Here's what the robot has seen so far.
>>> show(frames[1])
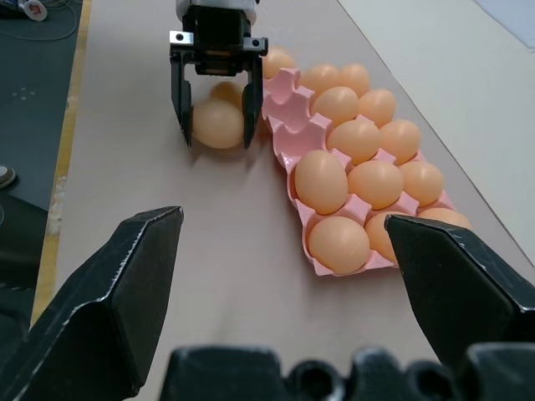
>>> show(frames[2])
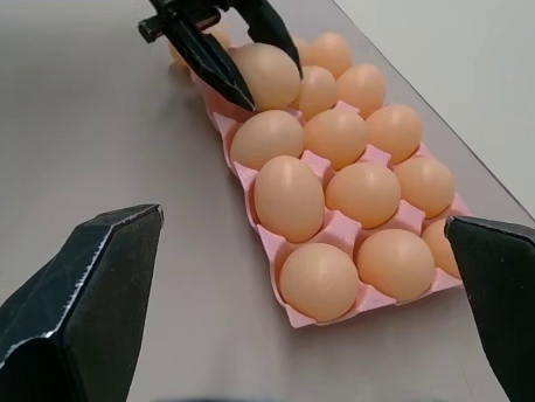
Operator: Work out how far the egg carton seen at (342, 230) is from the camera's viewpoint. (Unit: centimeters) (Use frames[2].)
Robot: 24.6
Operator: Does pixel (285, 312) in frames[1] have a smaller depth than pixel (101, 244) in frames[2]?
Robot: nope
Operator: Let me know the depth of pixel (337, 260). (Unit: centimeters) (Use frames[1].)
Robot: 21.2
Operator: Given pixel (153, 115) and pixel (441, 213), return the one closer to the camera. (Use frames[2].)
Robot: pixel (441, 213)
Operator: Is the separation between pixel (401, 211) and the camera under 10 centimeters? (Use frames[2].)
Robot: nope
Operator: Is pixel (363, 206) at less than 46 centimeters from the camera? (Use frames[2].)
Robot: yep
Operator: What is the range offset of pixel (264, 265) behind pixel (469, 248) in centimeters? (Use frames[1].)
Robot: 17.3
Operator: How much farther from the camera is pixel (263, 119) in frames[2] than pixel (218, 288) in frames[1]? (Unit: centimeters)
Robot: 5.7
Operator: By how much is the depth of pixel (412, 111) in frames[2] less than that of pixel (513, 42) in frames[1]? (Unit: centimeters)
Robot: 22.8
